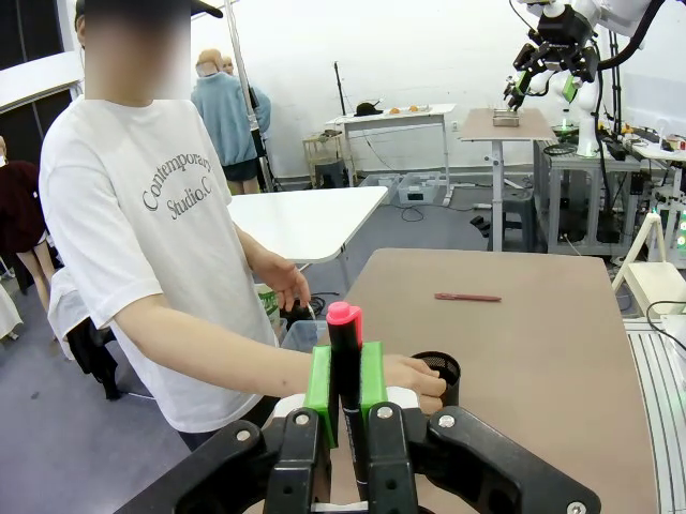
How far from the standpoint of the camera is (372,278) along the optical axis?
0.925 meters

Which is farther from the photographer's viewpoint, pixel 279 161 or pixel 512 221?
pixel 279 161

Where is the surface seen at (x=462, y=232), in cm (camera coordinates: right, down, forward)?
(98.2, -28.2, 313.9)

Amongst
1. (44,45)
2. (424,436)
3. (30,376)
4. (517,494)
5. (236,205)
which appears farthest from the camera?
(44,45)

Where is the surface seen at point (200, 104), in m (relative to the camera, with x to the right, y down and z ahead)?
(-1.035, -1.170, 2.508)

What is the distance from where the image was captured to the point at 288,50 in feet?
13.216

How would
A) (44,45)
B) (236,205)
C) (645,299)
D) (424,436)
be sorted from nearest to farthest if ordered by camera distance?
(424,436) → (645,299) → (236,205) → (44,45)

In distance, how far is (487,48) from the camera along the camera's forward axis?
11.109 feet

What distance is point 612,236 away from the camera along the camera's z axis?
7.163 feet

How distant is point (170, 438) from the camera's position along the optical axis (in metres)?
1.686

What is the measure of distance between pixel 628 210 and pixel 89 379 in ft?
12.061

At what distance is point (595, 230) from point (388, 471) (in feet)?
8.857

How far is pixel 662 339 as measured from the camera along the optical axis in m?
0.700

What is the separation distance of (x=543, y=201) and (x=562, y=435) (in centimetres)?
257.1

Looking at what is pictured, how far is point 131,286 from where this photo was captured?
0.411 meters

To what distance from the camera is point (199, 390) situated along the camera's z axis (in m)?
0.643

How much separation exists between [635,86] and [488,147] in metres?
2.233

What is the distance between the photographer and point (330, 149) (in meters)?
4.143

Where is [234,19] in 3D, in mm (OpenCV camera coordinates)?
(-570, -1274, 1670)

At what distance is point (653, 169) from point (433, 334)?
2490 mm

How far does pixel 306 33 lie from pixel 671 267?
419.1 centimetres

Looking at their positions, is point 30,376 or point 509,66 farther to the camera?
point 509,66

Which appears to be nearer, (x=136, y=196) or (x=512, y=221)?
(x=136, y=196)
